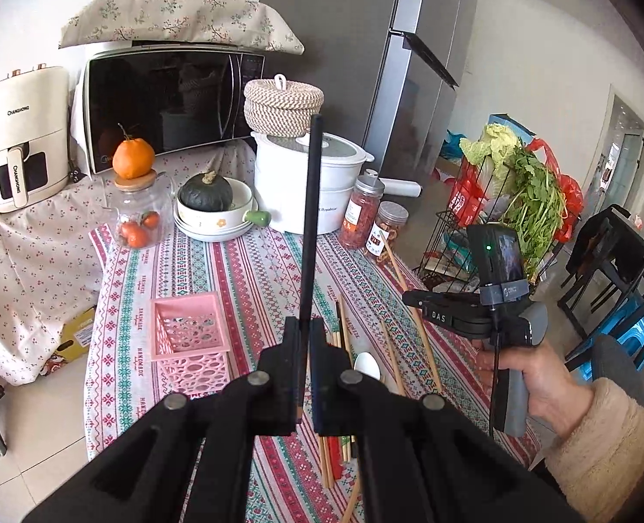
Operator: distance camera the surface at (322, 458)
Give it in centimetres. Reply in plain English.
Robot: I'd say 23.3 centimeters.
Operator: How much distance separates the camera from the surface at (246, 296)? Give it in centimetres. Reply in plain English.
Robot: I'd estimate 39.8 centimeters.
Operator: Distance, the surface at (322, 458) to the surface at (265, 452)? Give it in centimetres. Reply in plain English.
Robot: About 6.2 centimeters, straight-line.
